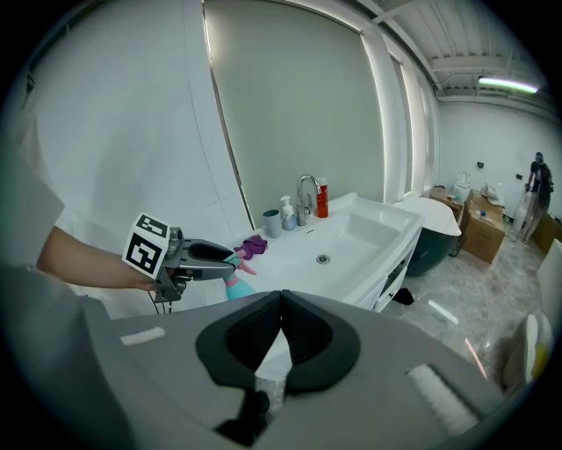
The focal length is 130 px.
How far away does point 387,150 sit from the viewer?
1.104 metres

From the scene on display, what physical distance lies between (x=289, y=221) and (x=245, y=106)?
2.139 ft

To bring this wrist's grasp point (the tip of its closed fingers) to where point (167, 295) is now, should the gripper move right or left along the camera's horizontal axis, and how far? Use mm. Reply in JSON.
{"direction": "left", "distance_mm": 222}

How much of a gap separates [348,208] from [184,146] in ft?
2.967

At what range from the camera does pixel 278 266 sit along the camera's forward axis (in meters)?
0.596

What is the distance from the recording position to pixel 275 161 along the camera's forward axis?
732 mm

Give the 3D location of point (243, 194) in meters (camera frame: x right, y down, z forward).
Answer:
(-0.212, -0.169, 0.725)

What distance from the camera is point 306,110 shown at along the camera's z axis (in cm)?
68.3

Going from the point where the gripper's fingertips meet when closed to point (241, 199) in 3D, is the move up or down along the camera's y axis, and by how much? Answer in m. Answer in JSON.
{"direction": "up", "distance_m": 0.168}

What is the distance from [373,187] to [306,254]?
1.136 meters

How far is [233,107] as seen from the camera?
1.751 ft

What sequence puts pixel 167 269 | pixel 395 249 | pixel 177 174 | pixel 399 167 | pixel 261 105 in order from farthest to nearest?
pixel 399 167
pixel 261 105
pixel 177 174
pixel 395 249
pixel 167 269

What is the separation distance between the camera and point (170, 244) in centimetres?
20.4

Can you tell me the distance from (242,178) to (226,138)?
0.244m

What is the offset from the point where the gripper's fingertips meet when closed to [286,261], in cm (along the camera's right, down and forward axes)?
(3.3, 12.2, 51.0)

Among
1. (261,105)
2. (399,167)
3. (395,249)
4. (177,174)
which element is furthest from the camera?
(399,167)

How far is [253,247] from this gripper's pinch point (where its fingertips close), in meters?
0.486

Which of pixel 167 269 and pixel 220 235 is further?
pixel 220 235

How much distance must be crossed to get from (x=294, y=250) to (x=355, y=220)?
1.313 ft

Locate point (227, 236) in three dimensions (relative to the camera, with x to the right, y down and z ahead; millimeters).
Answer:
(-257, 59, 613)

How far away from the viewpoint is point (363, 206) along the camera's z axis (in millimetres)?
757

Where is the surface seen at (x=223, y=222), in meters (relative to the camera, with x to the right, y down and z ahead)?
(-0.266, -0.008, 0.582)

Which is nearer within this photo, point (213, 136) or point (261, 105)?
point (213, 136)

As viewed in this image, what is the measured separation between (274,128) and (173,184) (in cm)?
59.3

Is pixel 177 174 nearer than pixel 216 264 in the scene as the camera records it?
No

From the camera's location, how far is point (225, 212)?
0.570m

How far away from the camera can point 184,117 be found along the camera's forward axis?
366mm
